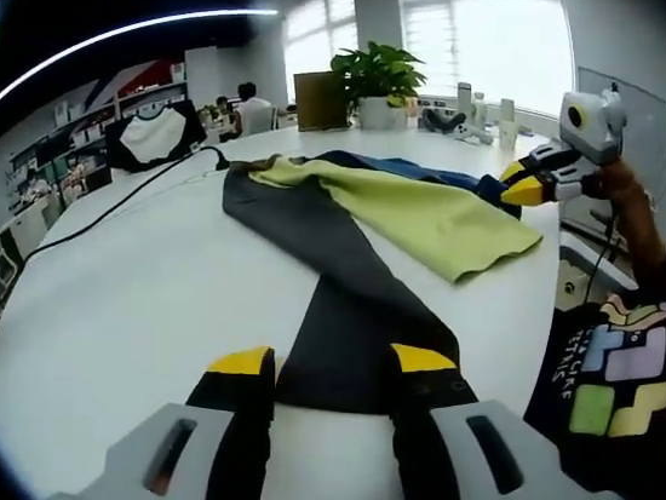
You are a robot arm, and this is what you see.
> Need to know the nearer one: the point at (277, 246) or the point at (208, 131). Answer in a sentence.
The nearer one is the point at (277, 246).
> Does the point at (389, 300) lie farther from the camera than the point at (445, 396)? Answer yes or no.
Yes
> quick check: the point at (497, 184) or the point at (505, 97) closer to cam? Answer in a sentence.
The point at (497, 184) is nearer the lens.
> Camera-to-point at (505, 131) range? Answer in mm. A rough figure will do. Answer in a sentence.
It's about 609 millimeters away.
